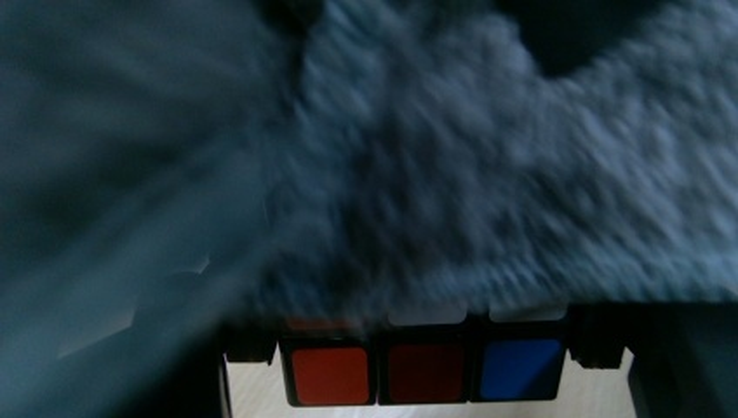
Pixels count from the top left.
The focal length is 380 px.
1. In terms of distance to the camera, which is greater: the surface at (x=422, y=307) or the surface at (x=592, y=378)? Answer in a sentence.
In this photo, of the surface at (x=422, y=307) and the surface at (x=592, y=378), the more distant one is the surface at (x=592, y=378).
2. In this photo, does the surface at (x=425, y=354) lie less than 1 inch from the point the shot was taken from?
no
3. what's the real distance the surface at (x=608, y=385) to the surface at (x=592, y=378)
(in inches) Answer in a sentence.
Taking depth into account, the surface at (x=608, y=385) and the surface at (x=592, y=378) are 0.2 inches apart.
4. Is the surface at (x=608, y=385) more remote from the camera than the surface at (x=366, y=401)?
yes
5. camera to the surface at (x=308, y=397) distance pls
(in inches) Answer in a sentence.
The range from the camera to the surface at (x=308, y=397) is 3.4 inches.
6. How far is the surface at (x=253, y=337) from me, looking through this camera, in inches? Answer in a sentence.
From the lens, the surface at (x=253, y=337) is about 3.2 inches away.
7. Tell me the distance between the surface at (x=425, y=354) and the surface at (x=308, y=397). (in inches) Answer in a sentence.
The surface at (x=425, y=354) and the surface at (x=308, y=397) sit about 1.1 inches from each other.
